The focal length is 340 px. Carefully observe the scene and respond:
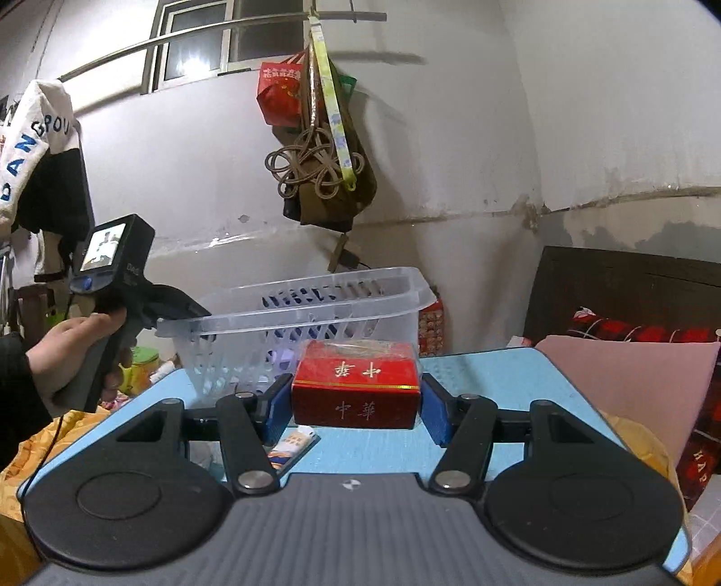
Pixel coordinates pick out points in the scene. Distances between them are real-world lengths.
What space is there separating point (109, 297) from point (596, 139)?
1.283m

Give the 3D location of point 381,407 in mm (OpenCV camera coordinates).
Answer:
(8, 36, 113)

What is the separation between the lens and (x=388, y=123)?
1.079m

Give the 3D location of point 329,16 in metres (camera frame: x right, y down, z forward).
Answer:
(-0.100, -1.025, 0.869)

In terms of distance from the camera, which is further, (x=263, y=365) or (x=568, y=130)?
(x=568, y=130)

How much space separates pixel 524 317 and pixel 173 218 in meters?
1.394

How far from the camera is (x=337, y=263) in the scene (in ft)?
3.625

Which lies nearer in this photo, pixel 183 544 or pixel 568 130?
pixel 183 544

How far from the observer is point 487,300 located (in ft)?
4.012

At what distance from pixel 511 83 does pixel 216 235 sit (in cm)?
133.8

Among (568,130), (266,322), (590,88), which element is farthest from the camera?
(568,130)

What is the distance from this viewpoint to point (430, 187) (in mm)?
1133

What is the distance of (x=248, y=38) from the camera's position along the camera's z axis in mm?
990

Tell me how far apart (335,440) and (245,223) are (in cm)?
94.9

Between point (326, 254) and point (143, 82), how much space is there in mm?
1052

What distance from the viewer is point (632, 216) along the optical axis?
73.2cm

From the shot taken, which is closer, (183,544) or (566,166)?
(183,544)

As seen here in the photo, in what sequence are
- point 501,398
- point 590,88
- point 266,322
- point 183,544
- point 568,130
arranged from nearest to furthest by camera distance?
point 183,544, point 266,322, point 501,398, point 590,88, point 568,130

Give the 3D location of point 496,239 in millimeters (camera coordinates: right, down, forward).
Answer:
(529, -249, 1186)

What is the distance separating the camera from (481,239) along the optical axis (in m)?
1.180

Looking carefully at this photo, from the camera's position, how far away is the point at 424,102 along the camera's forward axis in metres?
1.080

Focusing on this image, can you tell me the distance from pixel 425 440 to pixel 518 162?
126.4 cm

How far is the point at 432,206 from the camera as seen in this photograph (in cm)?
114.4
